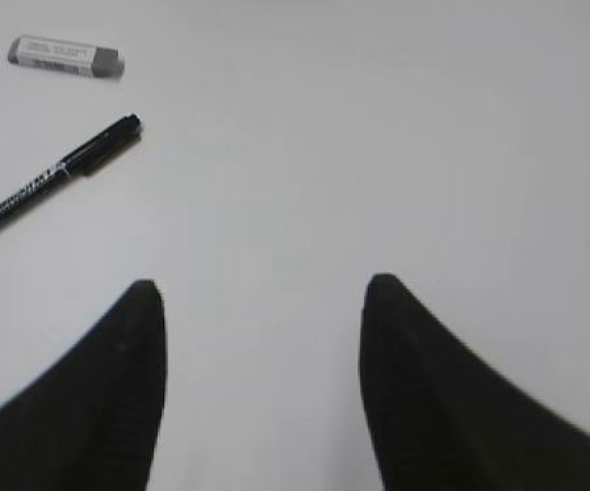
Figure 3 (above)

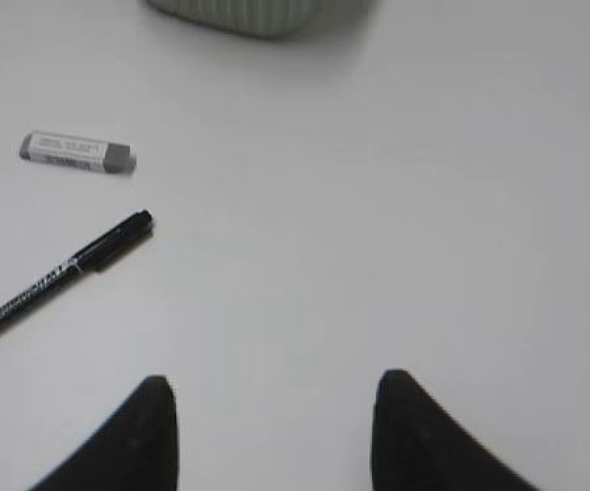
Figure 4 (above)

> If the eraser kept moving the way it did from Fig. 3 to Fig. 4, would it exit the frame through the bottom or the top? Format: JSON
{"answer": "the bottom"}
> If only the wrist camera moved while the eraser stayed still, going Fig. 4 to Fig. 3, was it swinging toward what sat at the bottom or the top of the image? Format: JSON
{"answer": "the bottom"}
